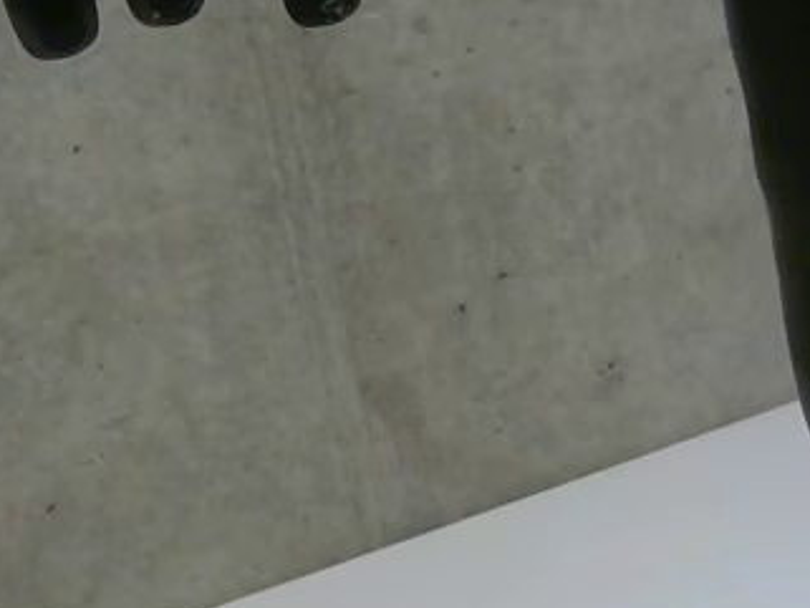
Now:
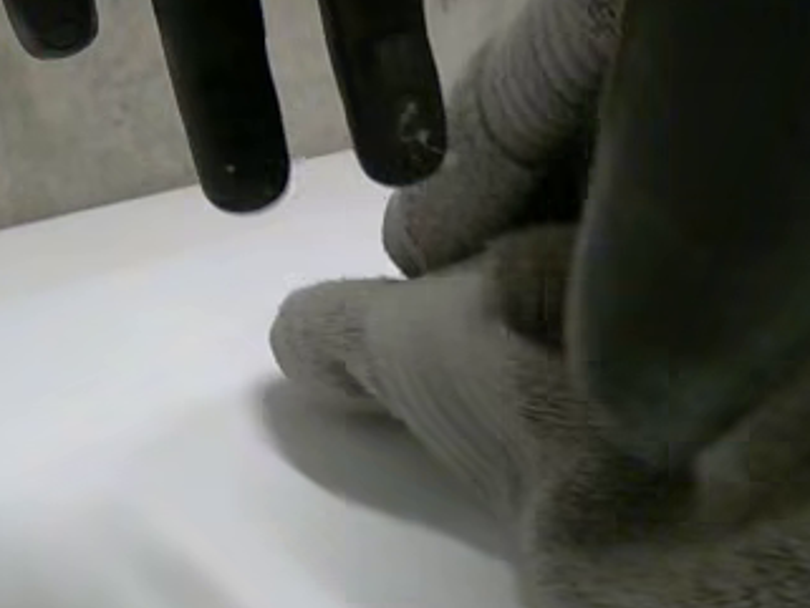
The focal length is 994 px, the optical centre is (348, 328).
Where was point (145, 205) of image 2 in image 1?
[527, 510]
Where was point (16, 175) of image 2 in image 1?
[409, 490]
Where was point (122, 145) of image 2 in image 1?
[502, 451]
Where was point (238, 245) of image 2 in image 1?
[643, 577]
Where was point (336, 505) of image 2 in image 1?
out of view
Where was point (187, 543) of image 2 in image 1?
out of view
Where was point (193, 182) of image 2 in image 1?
[567, 479]
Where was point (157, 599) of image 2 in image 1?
out of view
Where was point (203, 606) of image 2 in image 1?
out of view
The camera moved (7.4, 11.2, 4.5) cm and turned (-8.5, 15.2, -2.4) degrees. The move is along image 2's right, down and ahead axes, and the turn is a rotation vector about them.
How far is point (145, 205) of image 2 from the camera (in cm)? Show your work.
In image 1: (527, 510)
Lens distortion: small
With the camera's turn undone = (527, 510) rotated by (8.5, -15.2, 2.4) degrees = (256, 360)
Shift in y = 360 - 205 = 155 px
Pixels from centre = 360 - 328 = 32 px
Depth = (focal length * move down - pixels from centre * move ahead) / shift = (994 * 11.2 - 32 * 4.5) / 155 = (11132.8 - 144) / 155 = 10988.8 / 155 = 70.9 cm
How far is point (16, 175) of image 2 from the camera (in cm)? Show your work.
In image 1: (409, 490)
Lens distortion: small
With the camera's turn undone = (409, 490) rotated by (8.5, -15.2, 2.4) degrees = (139, 339)
Shift in y = 339 - 175 = 164 px
Pixels from centre = 339 - 328 = 11 px
Depth = (focal length * move down - pixels from centre * move ahead) / shift = (994 * 11.2 - 11 * 4.5) / 164 = (11132.8 - 49.5) / 164 = 11083.3 / 164 = 67.6 cm
